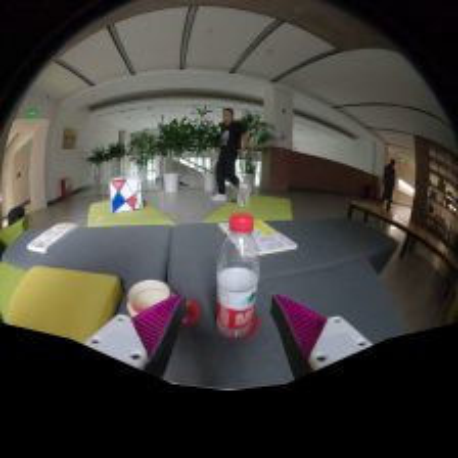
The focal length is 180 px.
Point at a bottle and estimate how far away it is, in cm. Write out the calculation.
Location: (238, 270)
Edges: (217, 275), (258, 275)
Span in the image = 258 - 217 = 41 px
Actual span ~ 5.8 cm
Distance = focal length * actual span / span in the image = 180 * 5.8 / 41 = 25.5 cm
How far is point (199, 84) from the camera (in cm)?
371.5
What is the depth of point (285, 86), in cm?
339.0
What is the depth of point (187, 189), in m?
4.391
